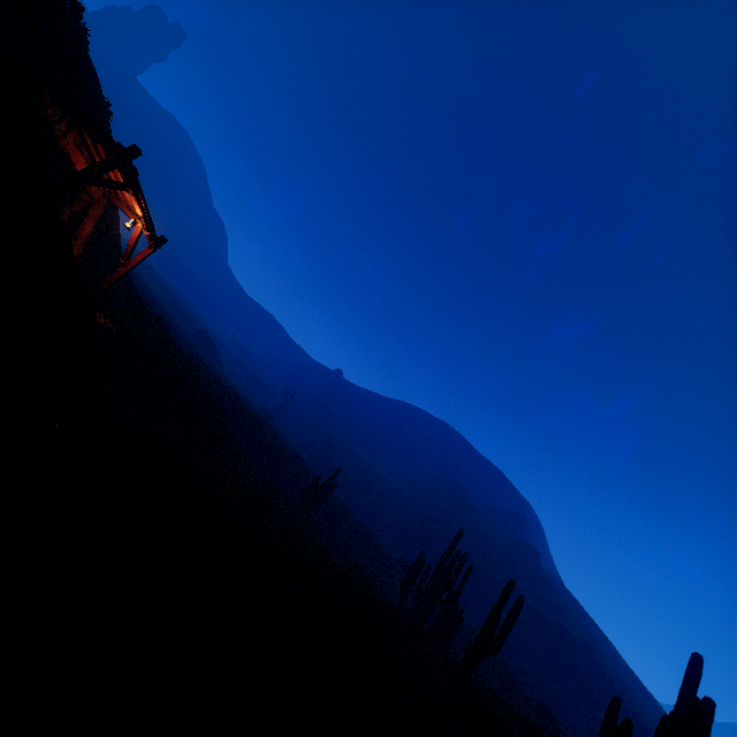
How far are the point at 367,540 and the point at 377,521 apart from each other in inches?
697

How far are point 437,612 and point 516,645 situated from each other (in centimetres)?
1691

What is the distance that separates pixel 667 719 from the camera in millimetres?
6988

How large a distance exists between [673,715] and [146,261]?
8953cm

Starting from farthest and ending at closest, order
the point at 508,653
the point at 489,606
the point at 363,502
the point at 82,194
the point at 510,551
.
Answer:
1. the point at 510,551
2. the point at 363,502
3. the point at 489,606
4. the point at 508,653
5. the point at 82,194

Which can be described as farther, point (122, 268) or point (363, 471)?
point (363, 471)

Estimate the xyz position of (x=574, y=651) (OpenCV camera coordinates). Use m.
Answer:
(23.34, 32.10, 41.84)

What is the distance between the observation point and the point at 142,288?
42781mm

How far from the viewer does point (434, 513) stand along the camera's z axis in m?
59.0

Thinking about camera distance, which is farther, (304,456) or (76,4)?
(304,456)

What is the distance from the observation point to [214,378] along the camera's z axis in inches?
1404

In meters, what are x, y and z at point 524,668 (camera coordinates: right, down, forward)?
(15.23, 29.28, 35.97)

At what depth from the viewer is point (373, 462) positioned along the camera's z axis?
233 feet

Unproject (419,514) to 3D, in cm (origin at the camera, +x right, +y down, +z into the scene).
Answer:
(803, 2283, 5775)

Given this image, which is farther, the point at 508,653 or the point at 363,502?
the point at 363,502

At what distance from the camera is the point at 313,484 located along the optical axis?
82.5ft

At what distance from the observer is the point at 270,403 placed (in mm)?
71625

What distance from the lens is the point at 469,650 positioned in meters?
11.1

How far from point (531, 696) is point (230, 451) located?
3656 centimetres

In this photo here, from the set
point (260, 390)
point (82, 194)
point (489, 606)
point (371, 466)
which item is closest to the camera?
point (82, 194)

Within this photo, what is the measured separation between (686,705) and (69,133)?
63.8ft

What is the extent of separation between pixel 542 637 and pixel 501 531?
2351 centimetres

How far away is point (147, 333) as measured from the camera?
16.5 metres
